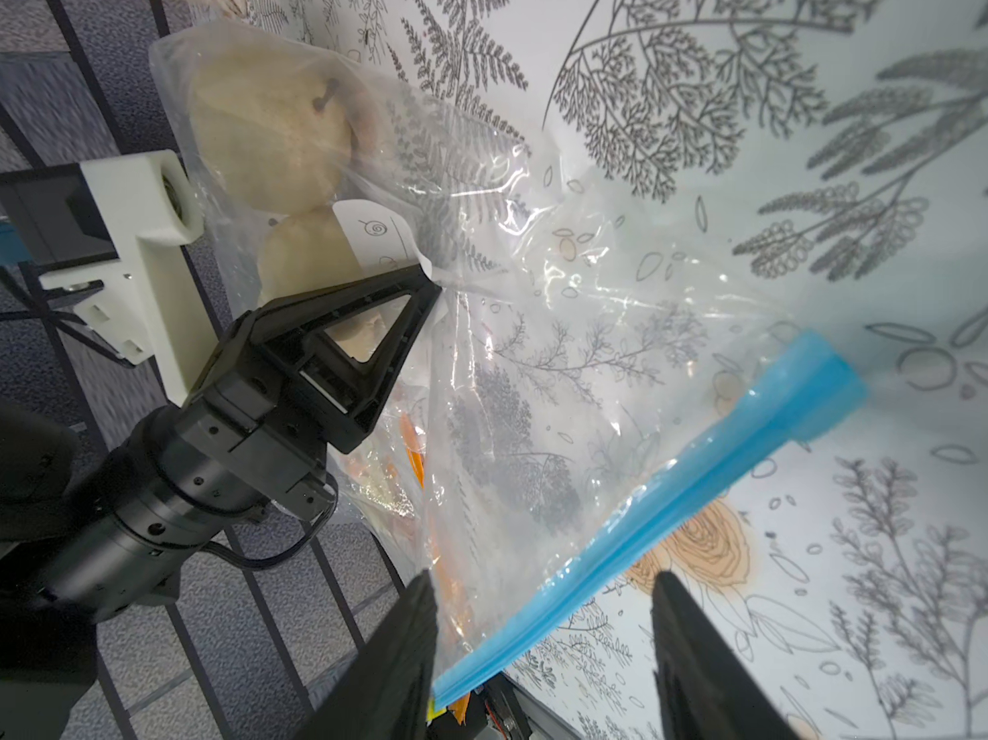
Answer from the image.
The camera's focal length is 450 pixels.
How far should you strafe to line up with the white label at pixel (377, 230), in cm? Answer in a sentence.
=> I need to move sideways to line up with the white label at pixel (377, 230), and the move is 7.7 cm left.
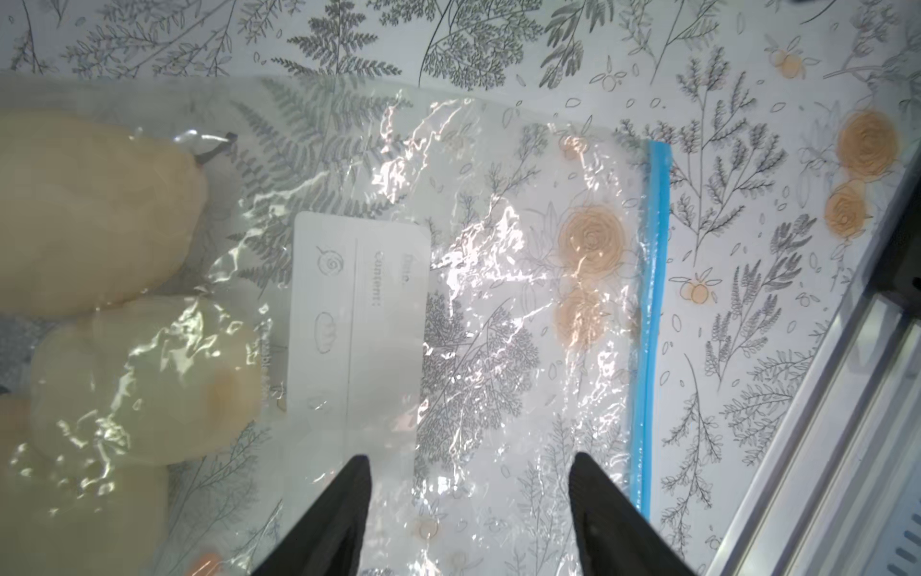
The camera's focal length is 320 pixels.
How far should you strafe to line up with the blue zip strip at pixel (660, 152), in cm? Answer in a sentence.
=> I need to move sideways to line up with the blue zip strip at pixel (660, 152), and the move is 11.2 cm right.
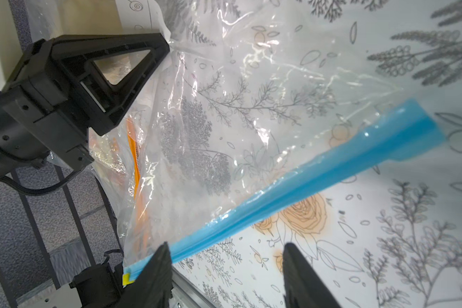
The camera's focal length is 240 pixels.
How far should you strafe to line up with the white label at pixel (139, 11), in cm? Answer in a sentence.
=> I need to move sideways to line up with the white label at pixel (139, 11), and the move is 6.8 cm left.
